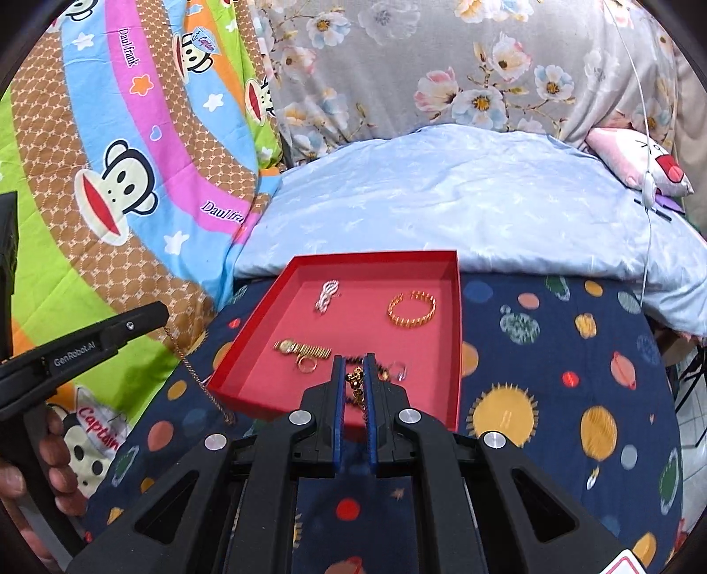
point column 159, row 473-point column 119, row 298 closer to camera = point column 159, row 473
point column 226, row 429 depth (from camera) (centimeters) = 25.1
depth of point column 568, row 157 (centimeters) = 64.7
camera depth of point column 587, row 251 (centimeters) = 30.0
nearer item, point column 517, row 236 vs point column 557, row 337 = point column 557, row 337
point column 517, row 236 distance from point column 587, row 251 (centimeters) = 12.2
